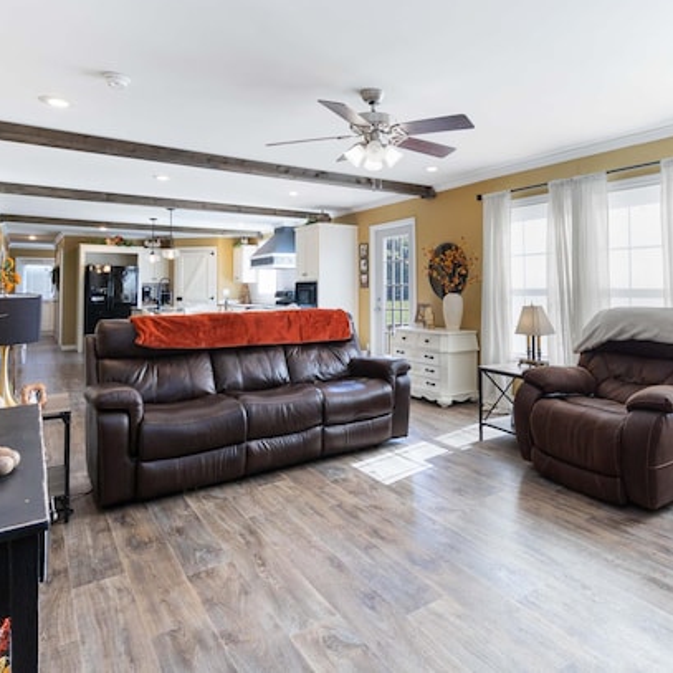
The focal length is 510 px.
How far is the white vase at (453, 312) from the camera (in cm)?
555.9
